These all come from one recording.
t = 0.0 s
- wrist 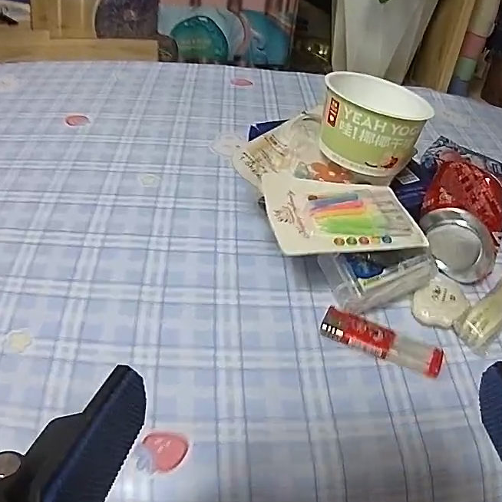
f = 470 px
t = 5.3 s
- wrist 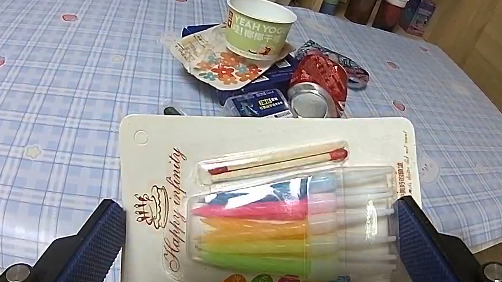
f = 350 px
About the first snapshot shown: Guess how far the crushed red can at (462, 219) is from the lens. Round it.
13 in
